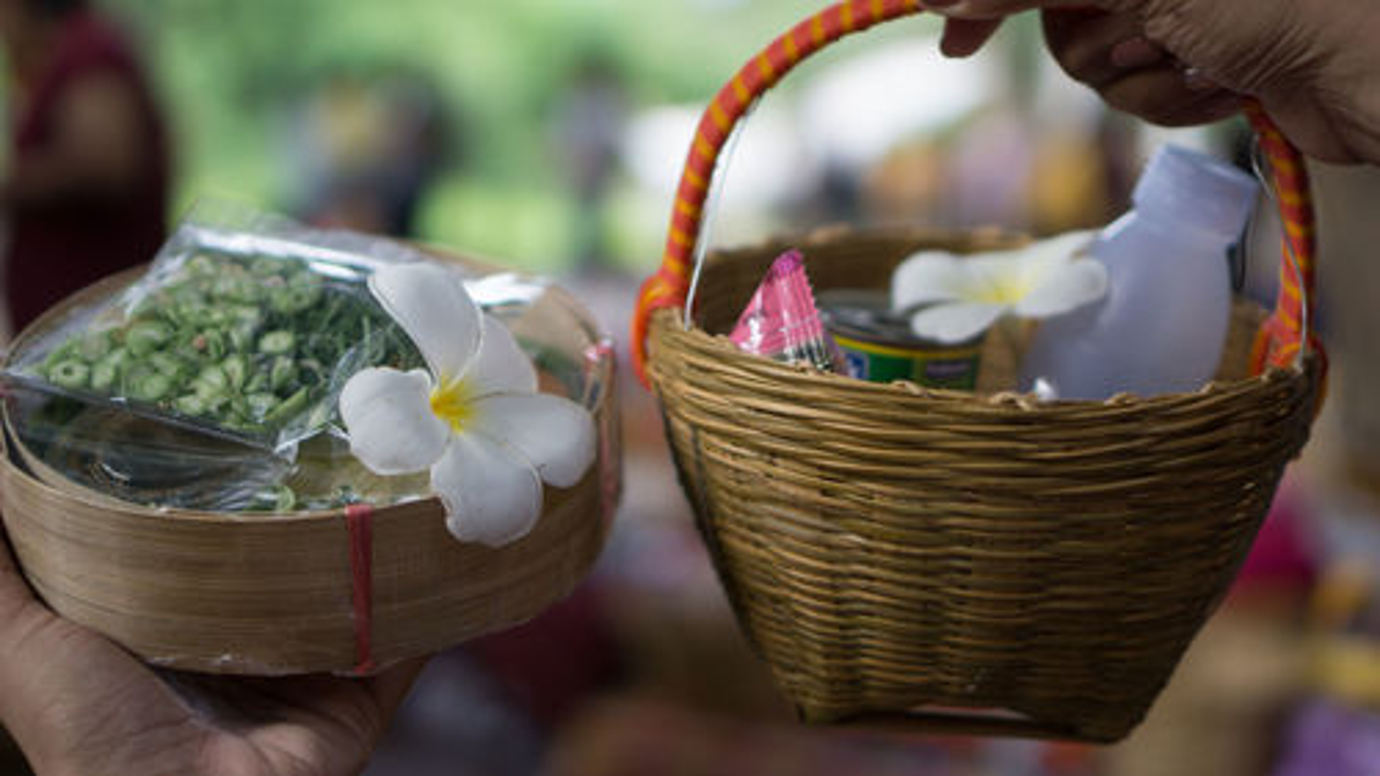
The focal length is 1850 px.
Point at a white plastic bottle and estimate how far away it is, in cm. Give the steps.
Location: (1155, 288)
Edge pixels: (1086, 396), (1226, 164)
Apparent span = sqrt((1226 - 1086)^2 + (396 - 164)^2) = 271 px
Actual span: about 8.8 cm
Depth = focal length * actual span / apparent span = 1850 * 8.8 / 271 = 60.1 cm
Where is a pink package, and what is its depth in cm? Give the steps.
Location: (785, 318)
Edge pixels: (776, 260), (793, 363)
Apparent span = sqrt((793 - 776)^2 + (363 - 260)^2) = 104 px
Actual span: about 3.1 cm
Depth = focal length * actual span / apparent span = 1850 * 3.1 / 104 = 55.1 cm
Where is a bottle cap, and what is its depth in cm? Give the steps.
Location: (1196, 191)
Edge pixels: (1141, 175), (1251, 205)
Apparent span = sqrt((1251 - 1141)^2 + (205 - 175)^2) = 114 px
Actual span: about 3.6 cm
Depth = focal length * actual span / apparent span = 1850 * 3.6 / 114 = 58.4 cm
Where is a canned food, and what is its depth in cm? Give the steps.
Location: (892, 343)
Edge pixels: (821, 310), (975, 382)
Apparent span = sqrt((975 - 821)^2 + (382 - 310)^2) = 170 px
Actual span: about 5.5 cm
Depth = focal length * actual span / apparent span = 1850 * 5.5 / 170 = 59.9 cm
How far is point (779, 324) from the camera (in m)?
0.55
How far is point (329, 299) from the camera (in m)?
0.57
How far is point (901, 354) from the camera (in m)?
0.59
